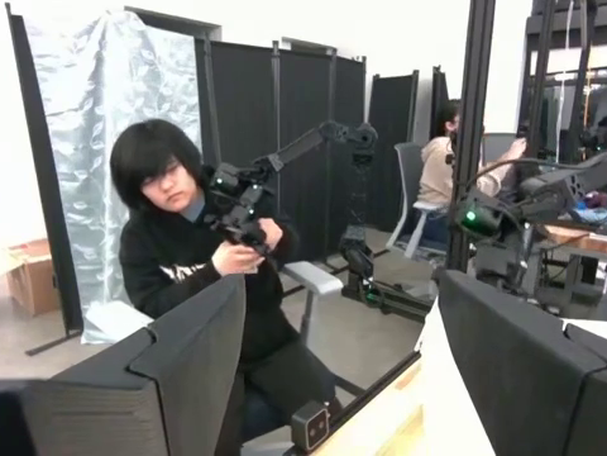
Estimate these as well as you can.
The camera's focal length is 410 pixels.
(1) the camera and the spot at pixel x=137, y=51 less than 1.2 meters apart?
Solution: no
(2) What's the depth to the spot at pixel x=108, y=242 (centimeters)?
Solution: 222.7 centimeters
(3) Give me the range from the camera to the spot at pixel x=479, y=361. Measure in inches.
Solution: 3.5 inches
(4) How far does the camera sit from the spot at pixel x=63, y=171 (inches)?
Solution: 81.8 inches
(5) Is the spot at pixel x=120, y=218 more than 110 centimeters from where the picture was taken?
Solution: yes
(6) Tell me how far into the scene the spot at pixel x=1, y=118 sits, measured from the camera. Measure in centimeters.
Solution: 288.5 centimeters
